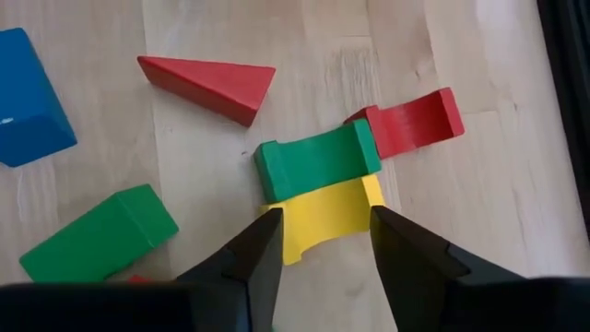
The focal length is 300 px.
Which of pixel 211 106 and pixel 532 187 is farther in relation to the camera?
pixel 532 187

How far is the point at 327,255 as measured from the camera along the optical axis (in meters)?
0.173

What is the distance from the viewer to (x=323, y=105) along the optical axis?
18.5cm

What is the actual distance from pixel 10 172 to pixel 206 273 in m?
0.143

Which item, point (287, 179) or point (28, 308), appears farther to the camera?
point (287, 179)

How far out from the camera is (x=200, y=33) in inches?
6.71

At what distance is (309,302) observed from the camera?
0.548ft

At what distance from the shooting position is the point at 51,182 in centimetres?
14.3

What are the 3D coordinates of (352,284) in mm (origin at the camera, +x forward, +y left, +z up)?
(175, -33, -69)

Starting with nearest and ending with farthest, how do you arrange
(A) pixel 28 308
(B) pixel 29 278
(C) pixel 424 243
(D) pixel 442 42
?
(A) pixel 28 308 → (C) pixel 424 243 → (B) pixel 29 278 → (D) pixel 442 42

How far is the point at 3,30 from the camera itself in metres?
0.144

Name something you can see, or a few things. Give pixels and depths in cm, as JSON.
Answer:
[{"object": "green arch", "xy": [316, 165], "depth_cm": 16.3}, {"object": "red wedge", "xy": [211, 85], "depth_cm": 14.0}, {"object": "yellow arch block", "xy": [321, 221], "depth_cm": 15.9}, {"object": "green bar", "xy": [97, 233], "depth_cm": 13.1}, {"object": "red arch", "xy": [411, 124], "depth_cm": 18.5}]

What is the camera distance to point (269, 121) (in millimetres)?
175

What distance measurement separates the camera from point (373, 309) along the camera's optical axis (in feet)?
0.577

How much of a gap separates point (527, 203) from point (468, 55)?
0.117 metres

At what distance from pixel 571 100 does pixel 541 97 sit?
0.069 feet

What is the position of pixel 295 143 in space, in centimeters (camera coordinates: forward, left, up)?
(16.5, 0.0, 1.3)

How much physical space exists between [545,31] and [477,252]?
19.0 cm
